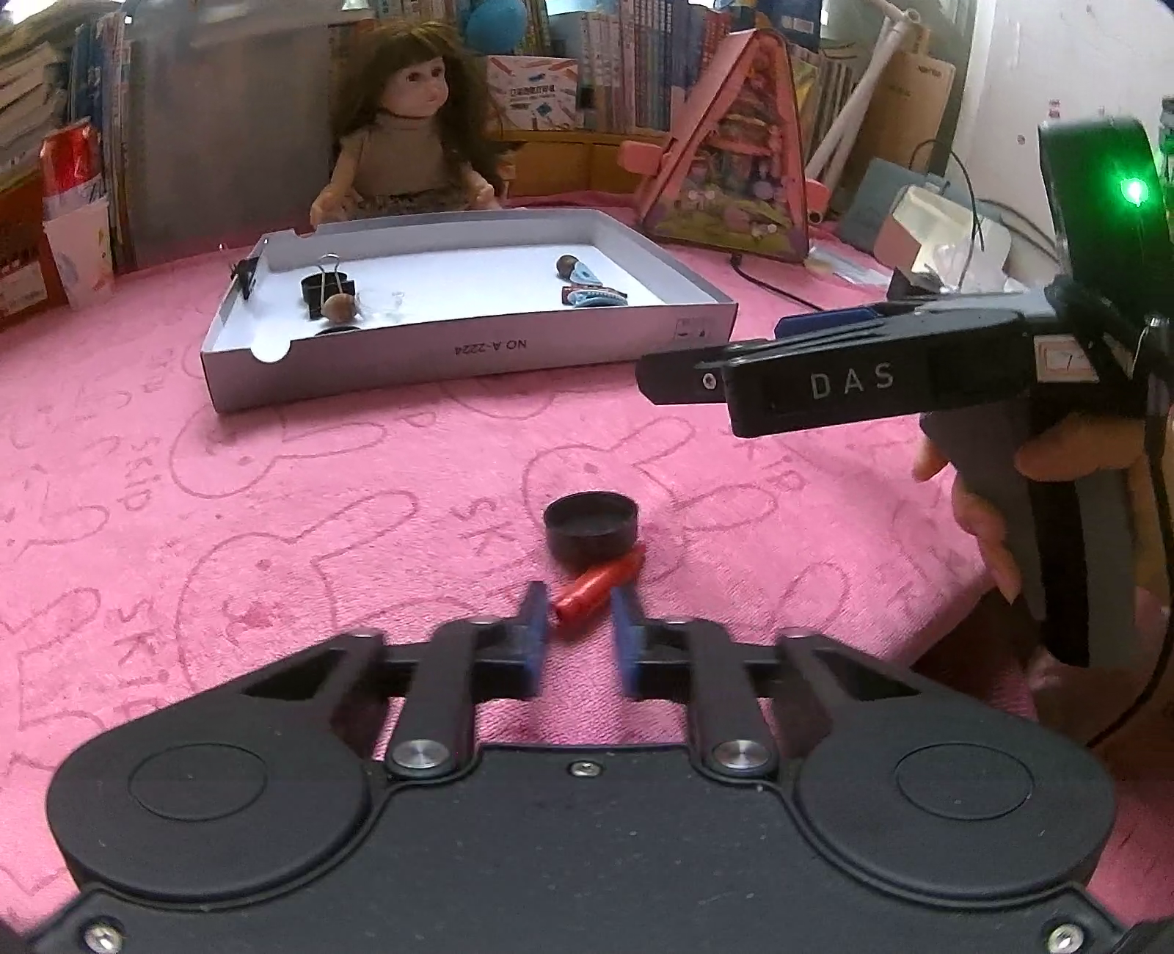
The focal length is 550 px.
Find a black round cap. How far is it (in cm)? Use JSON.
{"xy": [593, 525], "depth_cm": 18.9}
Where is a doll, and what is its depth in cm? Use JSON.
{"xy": [413, 147], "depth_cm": 44.8}
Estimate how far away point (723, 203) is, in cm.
50.7
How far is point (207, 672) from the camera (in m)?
0.135
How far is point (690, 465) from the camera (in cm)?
24.5
